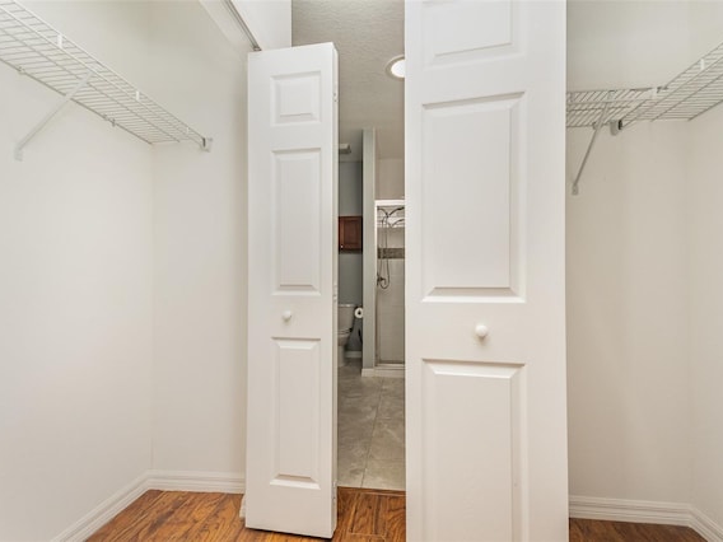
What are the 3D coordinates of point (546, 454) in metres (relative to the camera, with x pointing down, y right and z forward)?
(0.56, 0.57, 0.99)

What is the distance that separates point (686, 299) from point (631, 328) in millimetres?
247

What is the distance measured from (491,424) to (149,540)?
143 cm

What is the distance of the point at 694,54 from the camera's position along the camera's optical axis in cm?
133

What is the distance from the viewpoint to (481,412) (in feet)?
3.39

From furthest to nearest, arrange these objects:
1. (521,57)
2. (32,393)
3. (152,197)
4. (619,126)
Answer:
(152,197), (619,126), (32,393), (521,57)

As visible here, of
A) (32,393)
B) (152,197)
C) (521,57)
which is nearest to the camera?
(521,57)

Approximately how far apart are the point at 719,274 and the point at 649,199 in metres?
0.39

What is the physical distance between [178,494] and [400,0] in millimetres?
2725

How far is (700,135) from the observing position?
130 cm

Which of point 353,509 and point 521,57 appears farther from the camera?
point 353,509

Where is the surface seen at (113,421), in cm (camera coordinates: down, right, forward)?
(67, -110, 150)

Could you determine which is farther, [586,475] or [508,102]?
[586,475]

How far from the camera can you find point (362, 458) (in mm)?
1915

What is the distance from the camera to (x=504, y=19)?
1.02 meters

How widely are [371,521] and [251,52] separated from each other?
210cm

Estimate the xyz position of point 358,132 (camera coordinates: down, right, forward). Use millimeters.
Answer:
(-1426, -29, 3387)

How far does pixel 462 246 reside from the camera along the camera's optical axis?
1052mm

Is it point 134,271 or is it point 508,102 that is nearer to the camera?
point 508,102

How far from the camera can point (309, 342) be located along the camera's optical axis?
1391 mm

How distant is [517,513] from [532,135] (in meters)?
1.18

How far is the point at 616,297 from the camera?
4.64 feet

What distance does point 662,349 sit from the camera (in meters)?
1.38
